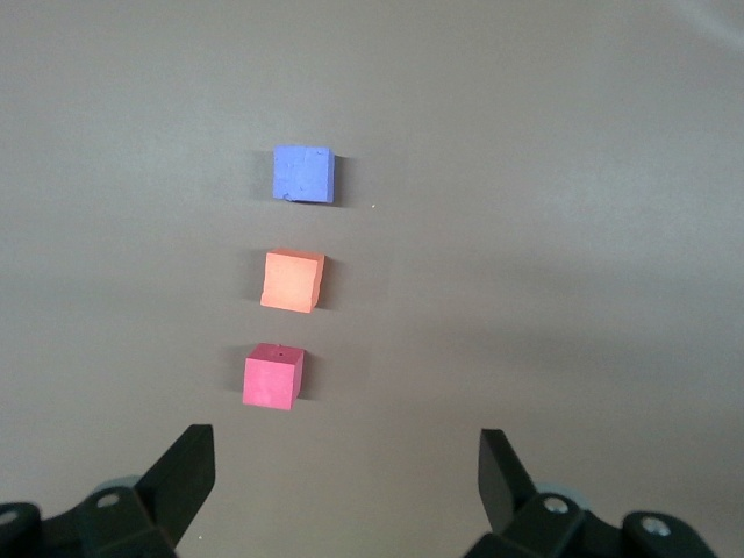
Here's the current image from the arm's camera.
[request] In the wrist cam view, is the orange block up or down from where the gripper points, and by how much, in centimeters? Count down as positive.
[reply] -4.7
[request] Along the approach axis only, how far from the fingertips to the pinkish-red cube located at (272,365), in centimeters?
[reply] 36.9
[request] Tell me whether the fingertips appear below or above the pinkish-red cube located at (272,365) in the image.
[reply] Below
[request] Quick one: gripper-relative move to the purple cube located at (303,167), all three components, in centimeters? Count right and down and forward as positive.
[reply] [-7.0, -16.1, 35.0]
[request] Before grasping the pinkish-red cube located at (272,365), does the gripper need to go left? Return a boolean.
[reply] True
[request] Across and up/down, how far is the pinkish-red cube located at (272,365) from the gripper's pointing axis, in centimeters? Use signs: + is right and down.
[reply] [-11.3, 6.8]
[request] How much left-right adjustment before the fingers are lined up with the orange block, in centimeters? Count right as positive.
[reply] -8.4
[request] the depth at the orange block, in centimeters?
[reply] 51.6
